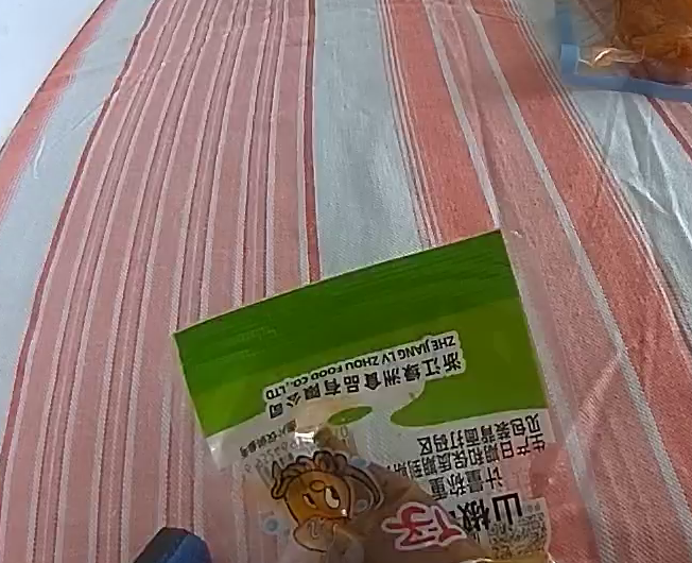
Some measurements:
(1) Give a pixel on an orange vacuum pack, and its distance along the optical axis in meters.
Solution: column 647, row 12, 0.198 m
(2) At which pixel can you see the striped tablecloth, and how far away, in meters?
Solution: column 690, row 214, 0.152 m
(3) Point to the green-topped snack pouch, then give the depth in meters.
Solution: column 414, row 553, 0.079 m
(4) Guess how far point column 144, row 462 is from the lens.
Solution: approximately 0.131 m
